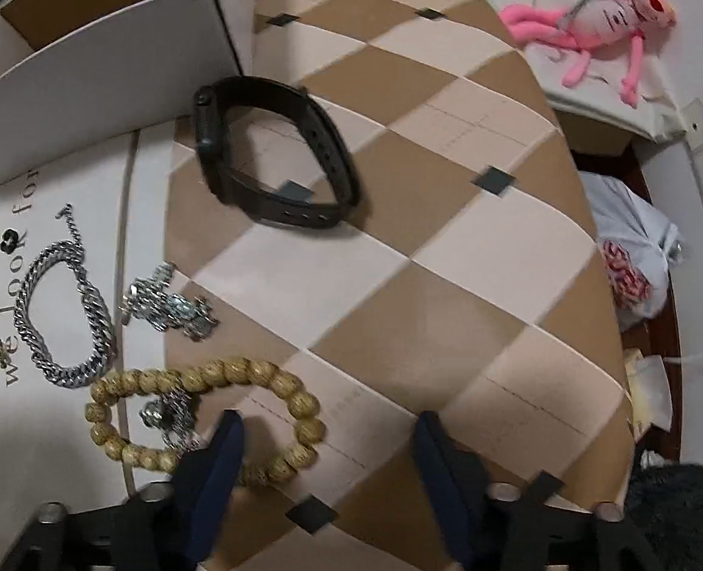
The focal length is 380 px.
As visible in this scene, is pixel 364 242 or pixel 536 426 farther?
pixel 364 242

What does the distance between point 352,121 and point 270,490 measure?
0.497 feet

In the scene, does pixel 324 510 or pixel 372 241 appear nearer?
pixel 324 510

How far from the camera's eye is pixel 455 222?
0.140 meters

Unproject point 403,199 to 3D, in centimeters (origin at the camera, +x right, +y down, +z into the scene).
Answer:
(2.1, -3.4, 14.4)

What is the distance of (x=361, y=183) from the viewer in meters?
0.146

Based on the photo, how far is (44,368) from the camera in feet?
0.415

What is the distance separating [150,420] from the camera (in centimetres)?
12.3

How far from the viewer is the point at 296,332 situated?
132mm

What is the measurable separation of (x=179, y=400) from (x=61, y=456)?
7.3 cm

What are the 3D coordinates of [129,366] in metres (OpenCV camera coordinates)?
(-0.088, 0.031, 0.129)

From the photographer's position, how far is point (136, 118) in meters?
0.146

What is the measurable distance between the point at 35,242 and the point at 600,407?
10.46 inches

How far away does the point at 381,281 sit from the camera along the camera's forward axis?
136 millimetres

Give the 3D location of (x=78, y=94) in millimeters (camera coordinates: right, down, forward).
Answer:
(-116, -88, 116)

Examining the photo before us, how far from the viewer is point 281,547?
110 millimetres

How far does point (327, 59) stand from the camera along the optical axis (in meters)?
0.164

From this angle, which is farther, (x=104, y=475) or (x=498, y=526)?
(x=104, y=475)

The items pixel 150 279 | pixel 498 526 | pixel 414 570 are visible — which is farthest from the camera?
pixel 150 279

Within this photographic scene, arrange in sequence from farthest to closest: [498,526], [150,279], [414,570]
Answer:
[150,279] > [414,570] > [498,526]

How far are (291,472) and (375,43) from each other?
0.656 ft

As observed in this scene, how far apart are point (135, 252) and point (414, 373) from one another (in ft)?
0.401

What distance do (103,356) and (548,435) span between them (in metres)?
0.174
